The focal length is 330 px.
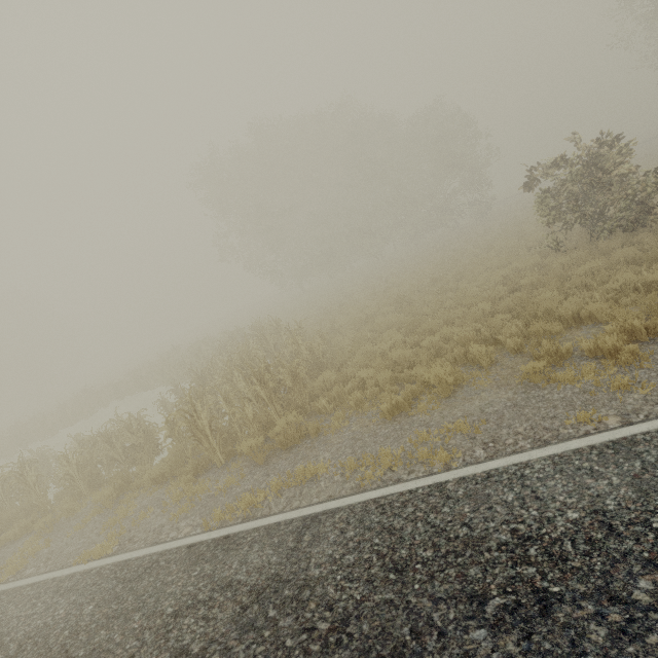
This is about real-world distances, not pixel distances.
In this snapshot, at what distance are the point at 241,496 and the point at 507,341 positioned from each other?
642 cm

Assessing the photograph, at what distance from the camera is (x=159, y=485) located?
27.0ft

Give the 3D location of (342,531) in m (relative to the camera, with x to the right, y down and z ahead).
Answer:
(0.18, 2.66, 4.33)

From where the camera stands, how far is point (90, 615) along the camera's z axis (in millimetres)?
4746

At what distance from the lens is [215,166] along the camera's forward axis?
100ft

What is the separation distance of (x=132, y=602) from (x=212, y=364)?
1006cm

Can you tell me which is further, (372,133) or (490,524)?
(372,133)

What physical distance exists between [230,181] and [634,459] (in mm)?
34298

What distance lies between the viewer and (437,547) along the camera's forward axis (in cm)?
356

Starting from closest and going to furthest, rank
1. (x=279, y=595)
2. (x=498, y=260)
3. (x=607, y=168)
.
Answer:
(x=279, y=595), (x=607, y=168), (x=498, y=260)

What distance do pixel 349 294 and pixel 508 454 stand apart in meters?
20.6

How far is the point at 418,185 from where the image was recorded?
34594 millimetres

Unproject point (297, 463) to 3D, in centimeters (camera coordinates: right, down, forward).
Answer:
(-63, 270, 663)

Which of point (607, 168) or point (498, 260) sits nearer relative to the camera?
point (607, 168)

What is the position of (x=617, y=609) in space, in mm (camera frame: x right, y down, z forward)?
(2190, 2127, 2498)

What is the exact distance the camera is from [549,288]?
9008 millimetres

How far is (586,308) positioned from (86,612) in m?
10.6

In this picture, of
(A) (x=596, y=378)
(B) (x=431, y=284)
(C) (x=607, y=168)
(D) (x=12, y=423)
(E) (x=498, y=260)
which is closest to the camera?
(A) (x=596, y=378)

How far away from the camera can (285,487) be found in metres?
5.94

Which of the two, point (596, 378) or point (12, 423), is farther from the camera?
point (12, 423)

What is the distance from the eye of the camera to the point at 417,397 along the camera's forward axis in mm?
6898
